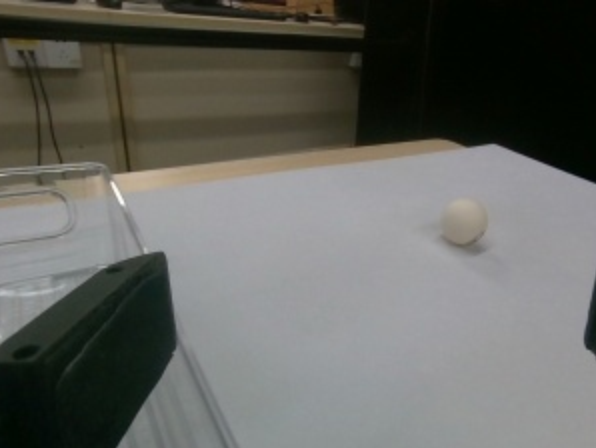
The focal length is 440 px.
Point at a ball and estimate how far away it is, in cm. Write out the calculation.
Location: (465, 219)
Endpoints: (464, 199), (464, 247)
Apparent size = 247 − 199 = 48 px
Physical size ≈ 4.0 cm
Distance from the camera = focal length × physical size / apparent size = 440 × 4.0 / 48 = 36.7 cm
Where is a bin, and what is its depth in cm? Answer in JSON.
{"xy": [3, 249], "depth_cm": 26.0}
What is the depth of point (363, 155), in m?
0.621
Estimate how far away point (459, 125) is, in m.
1.292
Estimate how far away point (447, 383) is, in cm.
24.1
